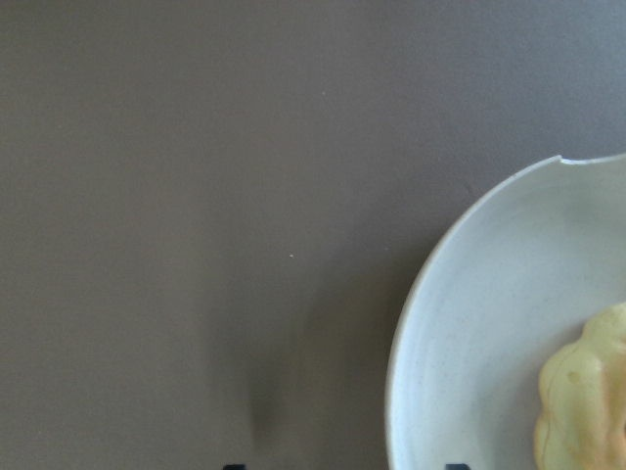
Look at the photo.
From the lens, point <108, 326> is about 15.9 cm away.
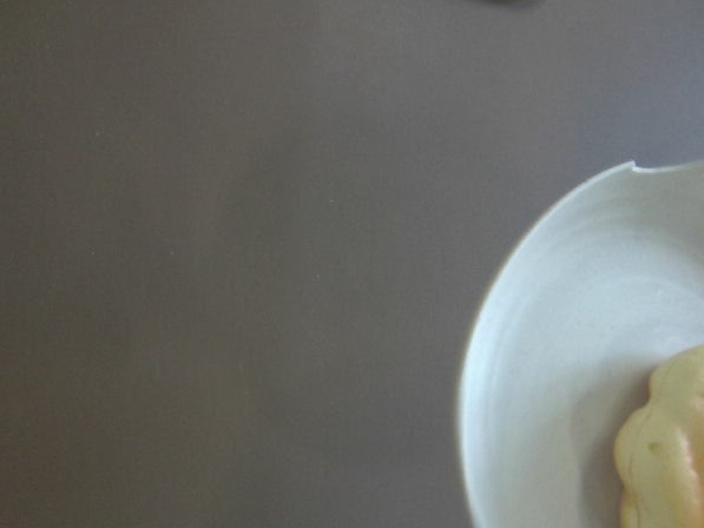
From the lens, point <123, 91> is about 27.9 cm away.
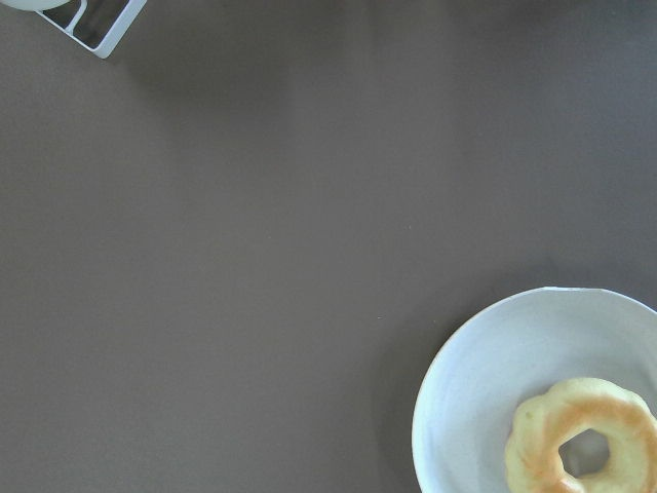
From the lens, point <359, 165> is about 32.8 cm away.
